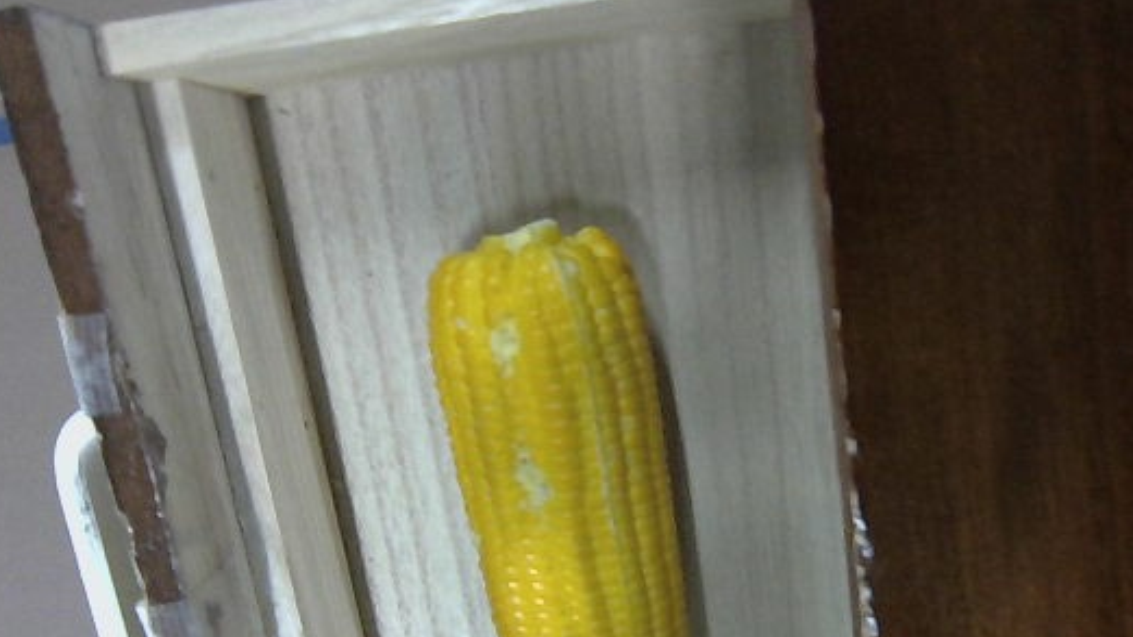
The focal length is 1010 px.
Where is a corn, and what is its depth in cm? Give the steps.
Pixel: (568, 622)
Edge pixels: (485, 586), (682, 549)
Size in pixels = sqrt((682 - 485)^2 + (586 - 549)^2) = 200 px
True size ≈ 4.8 cm
Depth = focal length * true size / size in pixels = 1010 * 4.8 / 200 = 24.2 cm
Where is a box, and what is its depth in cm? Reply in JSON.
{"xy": [1101, 361], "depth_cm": 18.6}
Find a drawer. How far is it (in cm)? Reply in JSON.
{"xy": [362, 361], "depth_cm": 26.5}
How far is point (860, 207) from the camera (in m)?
0.176
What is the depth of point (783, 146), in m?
0.256
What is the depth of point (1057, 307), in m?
0.183
